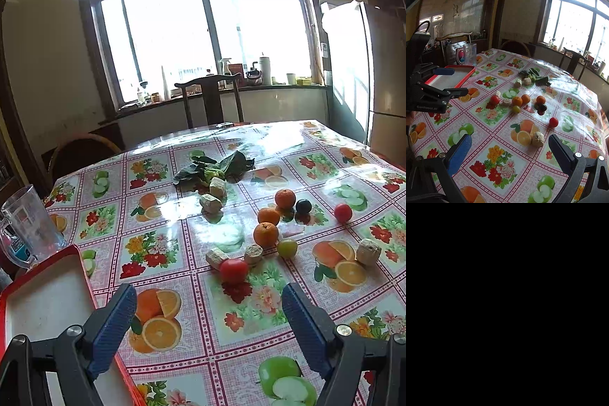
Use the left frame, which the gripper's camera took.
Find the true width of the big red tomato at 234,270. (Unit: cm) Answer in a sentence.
To grasp the big red tomato at 234,270, the gripper must open about 3.6 cm.

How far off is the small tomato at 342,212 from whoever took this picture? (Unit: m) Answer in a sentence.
Along the camera's viewing axis, the small tomato at 342,212 is 0.296 m out.

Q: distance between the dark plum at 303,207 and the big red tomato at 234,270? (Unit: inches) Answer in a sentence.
The vector from the dark plum at 303,207 to the big red tomato at 234,270 has a length of 6.7 in.

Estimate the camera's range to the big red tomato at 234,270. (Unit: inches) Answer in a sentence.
The camera is separated from the big red tomato at 234,270 by 10.0 in.

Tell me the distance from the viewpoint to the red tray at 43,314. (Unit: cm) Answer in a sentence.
From the lens, the red tray at 43,314 is about 25.3 cm away.

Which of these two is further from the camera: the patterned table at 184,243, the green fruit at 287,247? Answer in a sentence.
Between the patterned table at 184,243 and the green fruit at 287,247, the one lying at greater depth is the patterned table.

